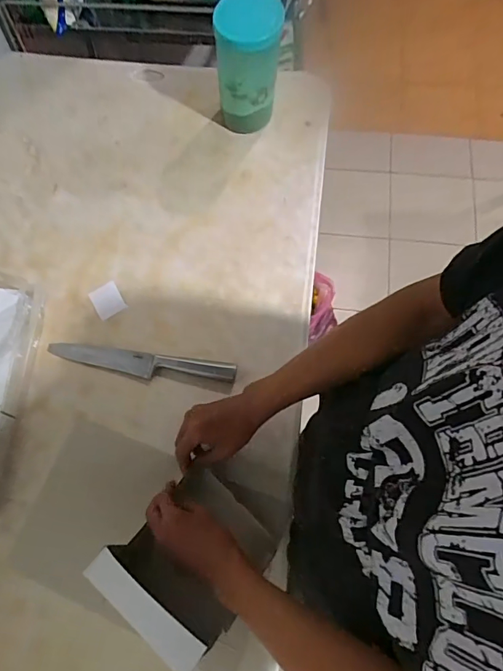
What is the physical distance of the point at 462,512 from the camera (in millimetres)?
258

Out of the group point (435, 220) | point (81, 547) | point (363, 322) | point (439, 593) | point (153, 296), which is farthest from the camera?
point (435, 220)

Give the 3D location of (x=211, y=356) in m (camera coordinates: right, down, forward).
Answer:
(-0.070, 0.036, 0.692)

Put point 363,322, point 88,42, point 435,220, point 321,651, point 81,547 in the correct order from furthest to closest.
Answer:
point 435,220, point 88,42, point 81,547, point 363,322, point 321,651

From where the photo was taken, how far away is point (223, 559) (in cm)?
49.2

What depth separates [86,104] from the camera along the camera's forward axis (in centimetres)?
84.1

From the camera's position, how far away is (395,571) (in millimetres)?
301

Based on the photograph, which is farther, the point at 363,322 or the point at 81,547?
the point at 81,547

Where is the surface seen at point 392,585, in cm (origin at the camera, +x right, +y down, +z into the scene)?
(9.3, 17.3, 30.1)

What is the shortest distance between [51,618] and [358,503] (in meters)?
0.475

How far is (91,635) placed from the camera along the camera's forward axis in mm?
546

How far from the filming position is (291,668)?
0.381 meters

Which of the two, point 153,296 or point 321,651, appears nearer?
point 321,651

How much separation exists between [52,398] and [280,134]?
2.060 ft

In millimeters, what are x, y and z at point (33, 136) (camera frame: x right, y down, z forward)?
(-433, -387, 823)

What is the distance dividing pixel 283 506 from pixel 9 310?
521mm

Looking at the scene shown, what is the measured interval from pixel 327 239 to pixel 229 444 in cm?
110.8

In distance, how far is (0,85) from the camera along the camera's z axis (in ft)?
2.755

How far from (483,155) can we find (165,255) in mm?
1483

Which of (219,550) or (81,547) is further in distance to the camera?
(81,547)

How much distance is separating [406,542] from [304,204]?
634 millimetres

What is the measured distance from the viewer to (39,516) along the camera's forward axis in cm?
60.1

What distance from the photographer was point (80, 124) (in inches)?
32.69
